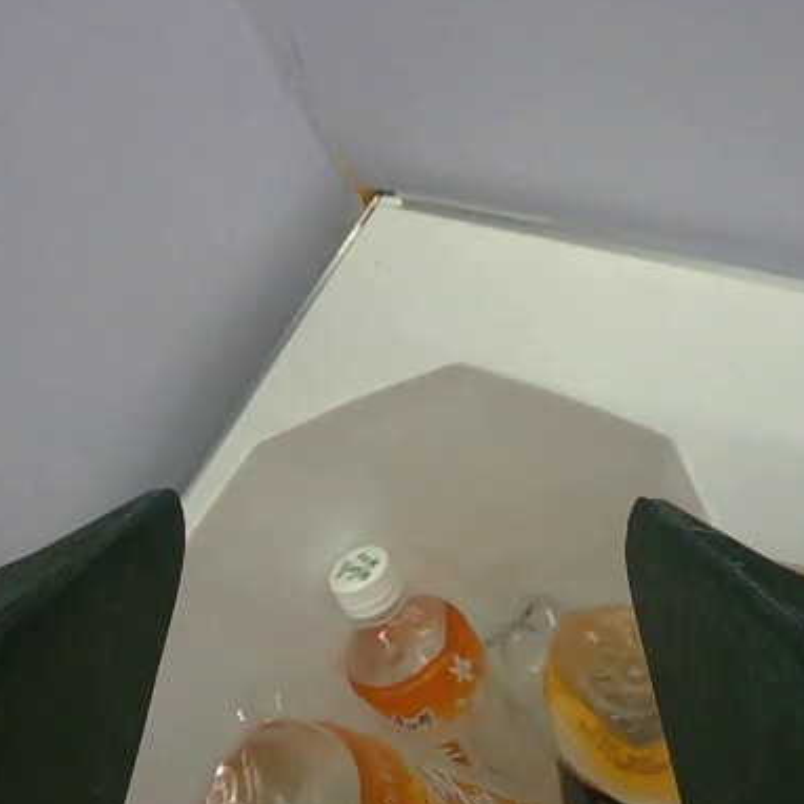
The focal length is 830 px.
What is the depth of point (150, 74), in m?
0.63
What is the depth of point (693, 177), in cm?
58.0
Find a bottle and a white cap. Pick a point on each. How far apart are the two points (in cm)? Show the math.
Bottle: pixel (417, 666), depth ≈ 37.0 cm
White cap: pixel (367, 586), depth ≈ 36.2 cm
Gap across the image ≈ 4.4 cm
Depth gap = 37.0 - 36.2 = 0.8 cm
Distance = √(gap across the image² + depth gap²) = √(4.4² + 0.8²) = 4.5 cm
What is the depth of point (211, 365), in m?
0.76
